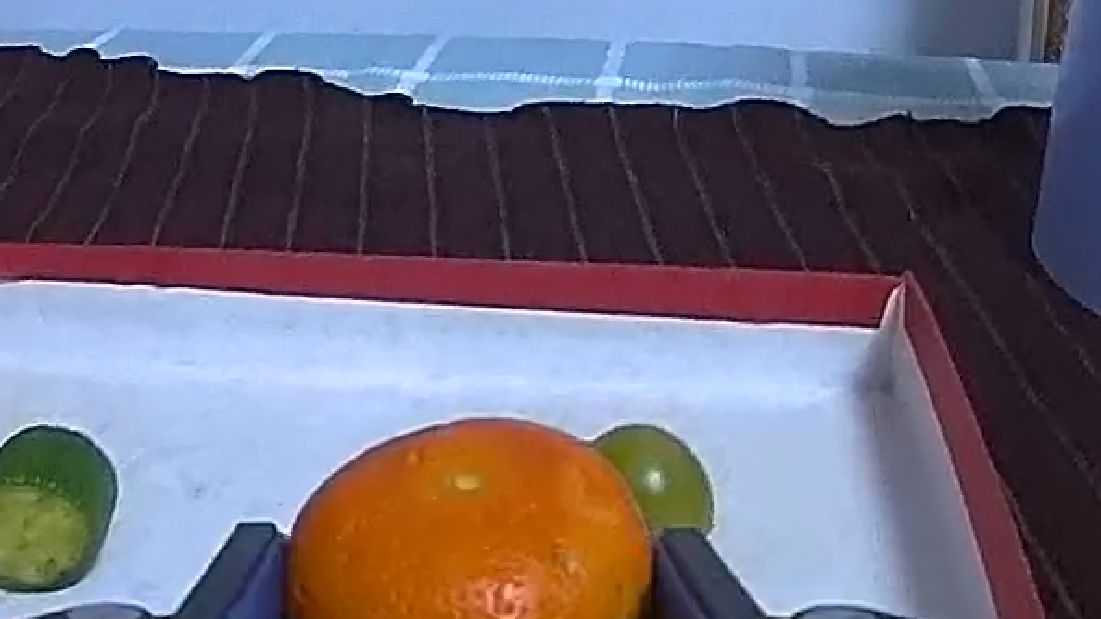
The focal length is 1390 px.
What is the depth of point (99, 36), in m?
0.729
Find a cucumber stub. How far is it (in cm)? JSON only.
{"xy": [39, 508], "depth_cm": 29.7}
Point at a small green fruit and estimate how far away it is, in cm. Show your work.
Location: (675, 471)
Edge pixels: (626, 425), (702, 532)
Apparent size = sqrt((702 - 626)^2 + (532 - 425)^2) = 131 px
True size ≈ 2.9 cm
Depth = focal length * true size / apparent size = 1390 * 2.9 / 131 = 30.8 cm
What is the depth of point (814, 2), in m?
0.886
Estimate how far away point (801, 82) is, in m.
0.640
